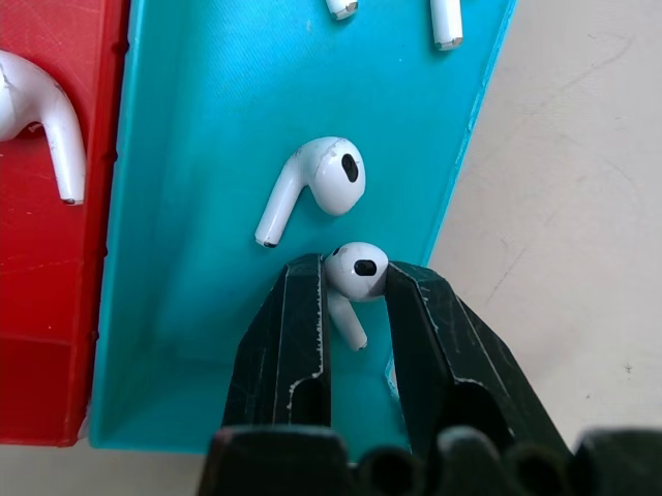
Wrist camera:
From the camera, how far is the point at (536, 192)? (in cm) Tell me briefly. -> Looking through the camera, the point at (536, 192) is about 11.4 cm away.
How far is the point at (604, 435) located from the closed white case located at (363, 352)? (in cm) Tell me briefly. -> This photo doesn't show any closed white case.
